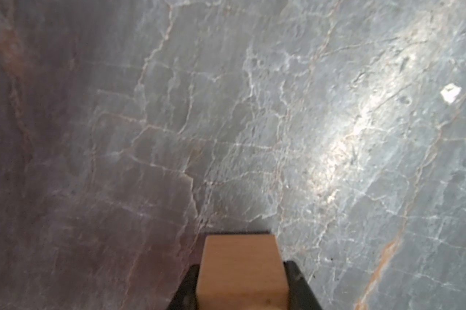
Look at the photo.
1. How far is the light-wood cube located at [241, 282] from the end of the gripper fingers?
15 millimetres
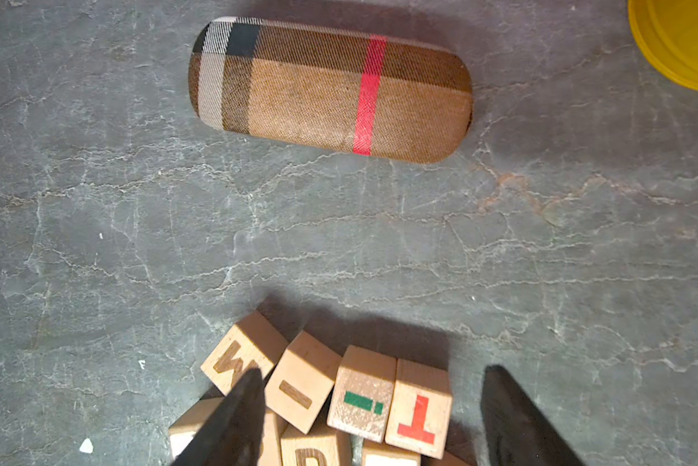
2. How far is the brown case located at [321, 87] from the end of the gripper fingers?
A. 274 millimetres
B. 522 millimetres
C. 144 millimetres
C
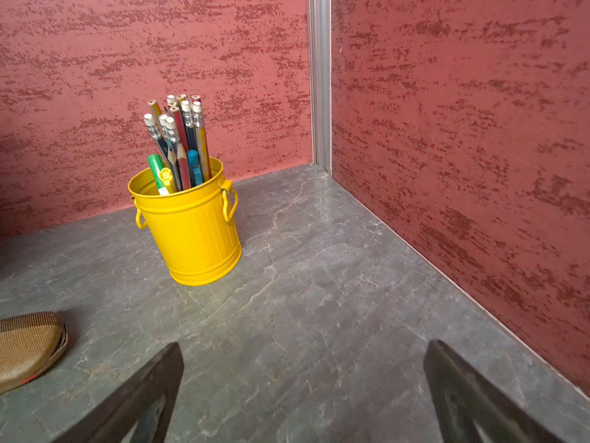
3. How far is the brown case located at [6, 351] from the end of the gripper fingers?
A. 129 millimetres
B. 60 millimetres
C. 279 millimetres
C
